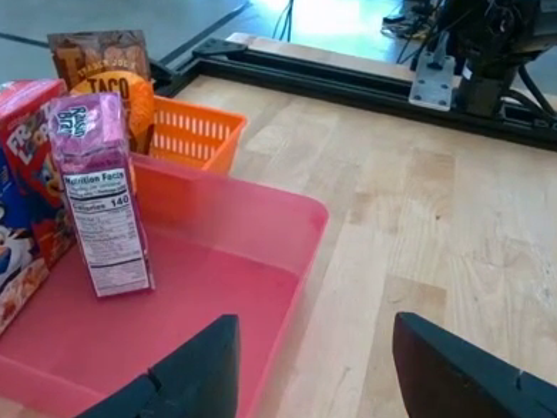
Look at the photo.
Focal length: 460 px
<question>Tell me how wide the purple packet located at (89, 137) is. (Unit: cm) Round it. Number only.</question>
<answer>4</answer>
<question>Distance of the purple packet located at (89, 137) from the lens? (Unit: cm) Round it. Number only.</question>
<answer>25</answer>
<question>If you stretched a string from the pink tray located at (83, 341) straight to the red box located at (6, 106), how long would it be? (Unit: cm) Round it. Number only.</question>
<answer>15</answer>
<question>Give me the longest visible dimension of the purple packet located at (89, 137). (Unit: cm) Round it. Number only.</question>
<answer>13</answer>
